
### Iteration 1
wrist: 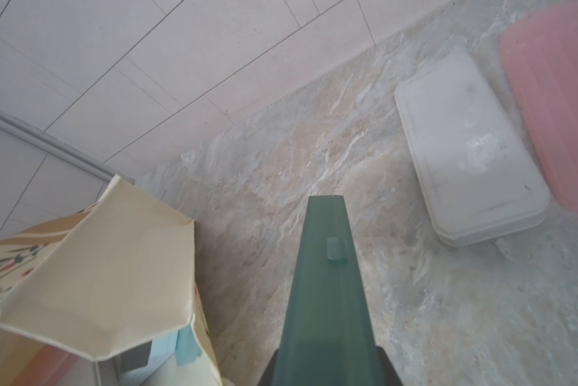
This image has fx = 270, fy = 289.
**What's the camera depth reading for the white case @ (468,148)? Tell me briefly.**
The depth is 10.3 in.


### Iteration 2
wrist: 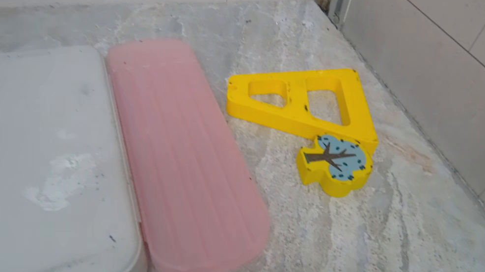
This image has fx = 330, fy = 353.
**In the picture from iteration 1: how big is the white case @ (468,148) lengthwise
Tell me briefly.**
It's about 7.8 in long.

